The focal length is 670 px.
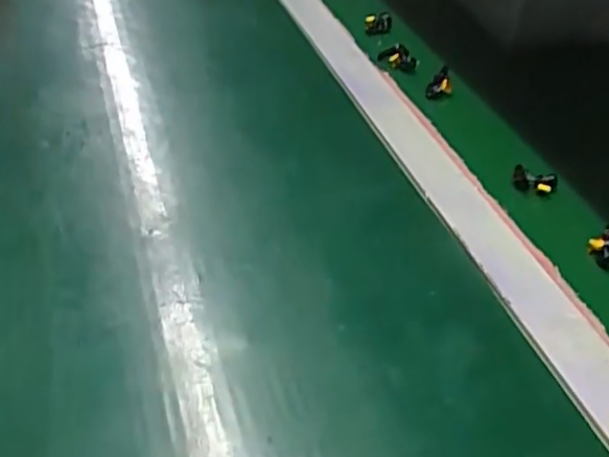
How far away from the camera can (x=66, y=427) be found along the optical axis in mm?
330

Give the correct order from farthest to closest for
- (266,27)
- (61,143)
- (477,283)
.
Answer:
(266,27)
(61,143)
(477,283)

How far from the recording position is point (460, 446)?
33.5 centimetres

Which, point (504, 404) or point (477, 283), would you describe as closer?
point (504, 404)

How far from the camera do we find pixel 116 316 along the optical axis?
381mm

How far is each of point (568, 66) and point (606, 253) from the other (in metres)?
0.388

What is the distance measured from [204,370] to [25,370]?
3.64 inches

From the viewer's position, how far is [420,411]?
13.67 inches

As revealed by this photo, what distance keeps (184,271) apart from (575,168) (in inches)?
28.82

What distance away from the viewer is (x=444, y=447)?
1.094 ft

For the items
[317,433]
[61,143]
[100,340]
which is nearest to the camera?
[317,433]

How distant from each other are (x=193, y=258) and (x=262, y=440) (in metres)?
0.136

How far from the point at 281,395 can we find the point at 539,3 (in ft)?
1.746

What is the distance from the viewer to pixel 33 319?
37.4 centimetres

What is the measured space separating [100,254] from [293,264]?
0.392 feet

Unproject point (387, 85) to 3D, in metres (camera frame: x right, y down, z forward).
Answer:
(0.074, -0.129, 0.598)

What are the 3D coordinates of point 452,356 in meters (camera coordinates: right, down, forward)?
(0.084, 0.072, 0.376)

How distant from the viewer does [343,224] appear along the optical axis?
1.457 ft

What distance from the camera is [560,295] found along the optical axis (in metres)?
0.412

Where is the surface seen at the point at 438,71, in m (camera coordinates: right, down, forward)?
(0.124, -0.146, 0.617)

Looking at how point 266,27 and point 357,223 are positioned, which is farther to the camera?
point 266,27

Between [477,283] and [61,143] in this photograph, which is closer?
[477,283]

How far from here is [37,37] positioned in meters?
0.625
